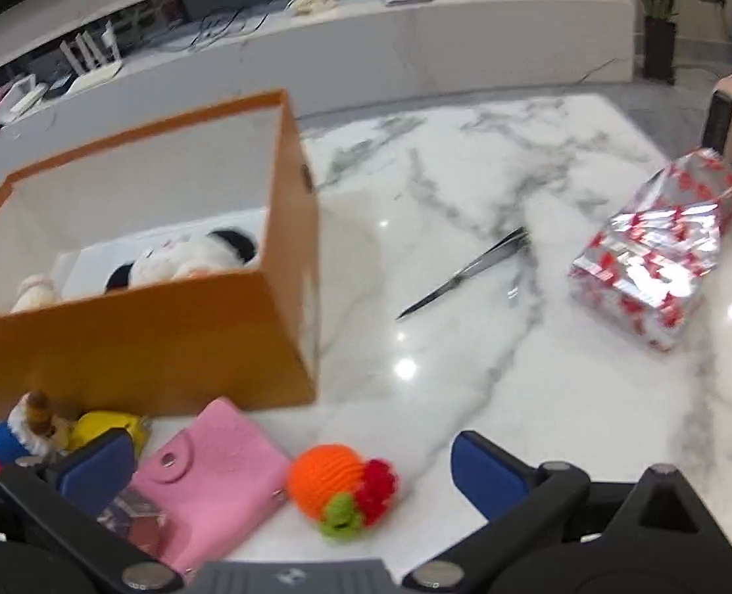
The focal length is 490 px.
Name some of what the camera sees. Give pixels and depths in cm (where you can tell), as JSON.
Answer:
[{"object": "knitted toy", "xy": [36, 290], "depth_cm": 33.0}, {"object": "yellow toy", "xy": [108, 426]}, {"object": "pink pouch", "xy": [210, 485], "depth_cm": 25.5}, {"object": "orange knitted fruit", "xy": [335, 485], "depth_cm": 23.8}, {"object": "orange box", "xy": [145, 347], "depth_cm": 25.7}, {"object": "table", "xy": [456, 192], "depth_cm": 44.0}]

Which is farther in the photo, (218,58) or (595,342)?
(218,58)

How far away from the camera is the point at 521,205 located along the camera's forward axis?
0.41 meters

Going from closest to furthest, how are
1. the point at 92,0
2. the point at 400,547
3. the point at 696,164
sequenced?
the point at 400,547
the point at 696,164
the point at 92,0

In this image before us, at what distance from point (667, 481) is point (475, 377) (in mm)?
232

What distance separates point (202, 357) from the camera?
10.55 inches

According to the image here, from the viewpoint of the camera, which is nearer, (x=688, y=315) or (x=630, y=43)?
(x=688, y=315)

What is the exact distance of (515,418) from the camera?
28.4 centimetres

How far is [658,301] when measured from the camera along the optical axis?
0.910ft

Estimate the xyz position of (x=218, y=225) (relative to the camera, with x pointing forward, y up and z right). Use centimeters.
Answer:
(45.2, 7.0, -14.0)

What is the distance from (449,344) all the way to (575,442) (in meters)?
0.11

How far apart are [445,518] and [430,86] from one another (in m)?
1.45

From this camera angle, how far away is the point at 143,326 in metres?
0.24

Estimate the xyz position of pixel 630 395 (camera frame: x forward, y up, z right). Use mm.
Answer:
(277, -59, 171)

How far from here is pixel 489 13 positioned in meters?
1.28

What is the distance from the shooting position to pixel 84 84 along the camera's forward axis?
1340 millimetres

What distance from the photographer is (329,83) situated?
4.673 feet

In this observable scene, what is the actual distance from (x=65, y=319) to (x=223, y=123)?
223 mm
